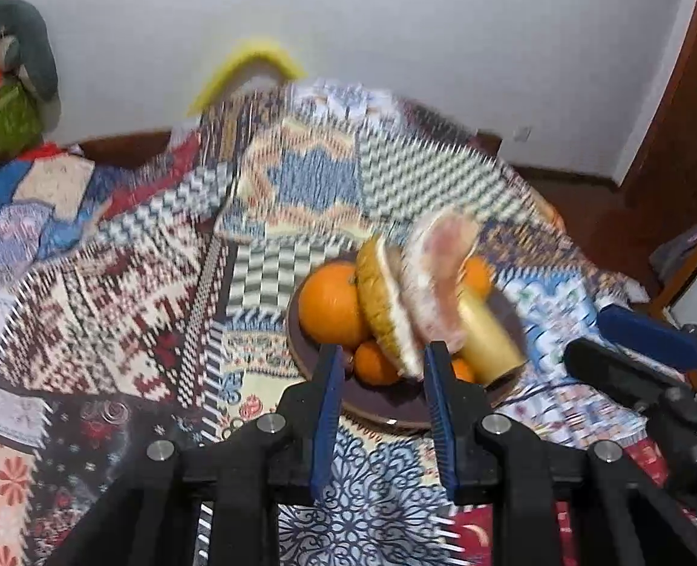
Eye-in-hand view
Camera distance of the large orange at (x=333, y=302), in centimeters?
25.3 centimeters
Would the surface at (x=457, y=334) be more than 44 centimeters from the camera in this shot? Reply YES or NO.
NO
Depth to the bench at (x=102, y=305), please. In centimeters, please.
25.8 centimeters
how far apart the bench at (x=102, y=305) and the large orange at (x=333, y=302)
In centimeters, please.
19.3 centimeters
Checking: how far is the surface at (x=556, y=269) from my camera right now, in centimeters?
37.1 centimeters
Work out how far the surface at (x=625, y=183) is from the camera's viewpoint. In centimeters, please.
175.8 centimeters
